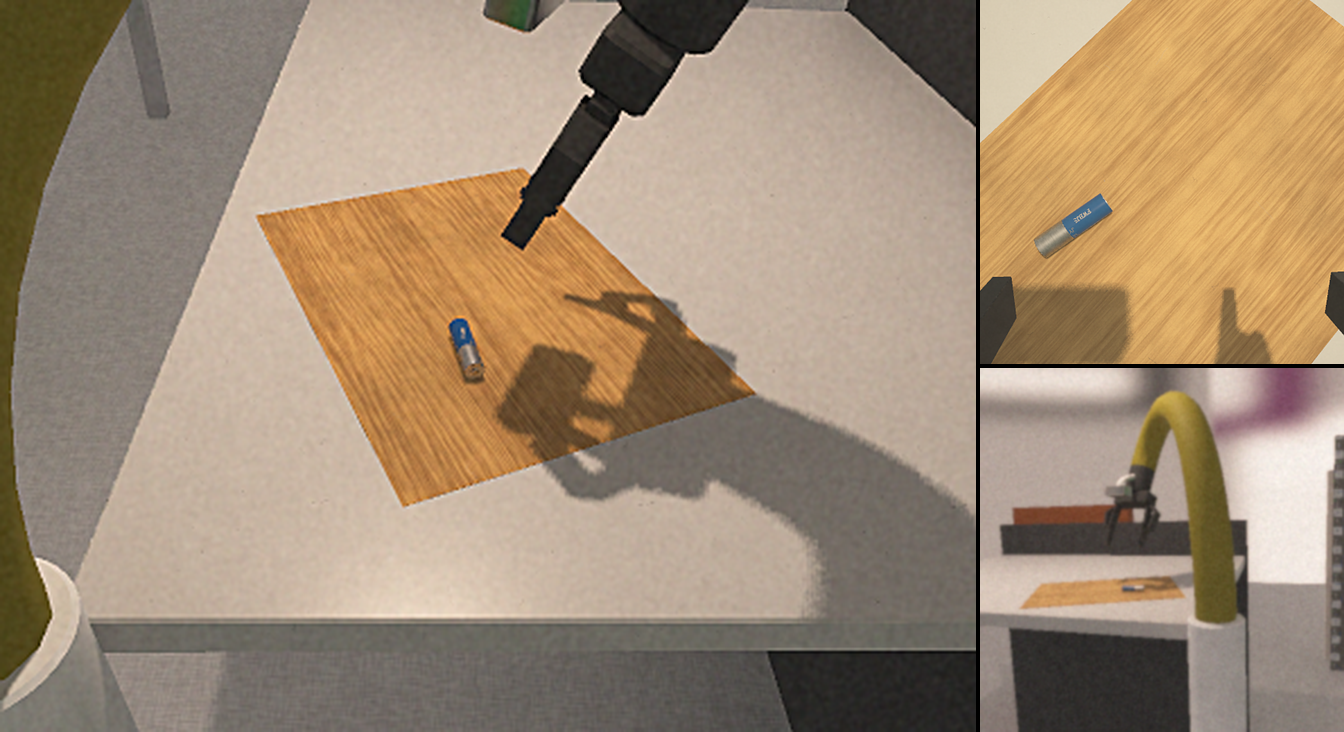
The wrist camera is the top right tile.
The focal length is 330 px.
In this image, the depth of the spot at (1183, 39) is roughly 23.8 centimetres.
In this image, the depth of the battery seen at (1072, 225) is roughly 19.7 centimetres.
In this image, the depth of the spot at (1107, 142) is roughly 22.2 centimetres.
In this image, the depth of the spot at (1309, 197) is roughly 22.3 centimetres.
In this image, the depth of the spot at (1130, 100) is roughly 22.8 centimetres.
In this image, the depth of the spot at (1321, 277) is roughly 21.5 centimetres.
